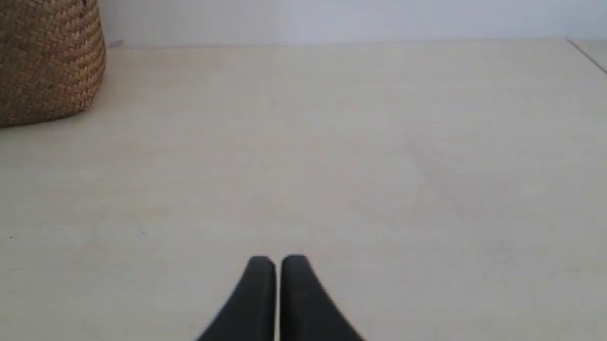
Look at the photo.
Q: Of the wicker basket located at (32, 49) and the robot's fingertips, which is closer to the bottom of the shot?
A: the robot's fingertips
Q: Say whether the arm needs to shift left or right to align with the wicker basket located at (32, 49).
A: left
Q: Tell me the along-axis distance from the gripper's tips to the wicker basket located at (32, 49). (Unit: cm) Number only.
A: 36.5
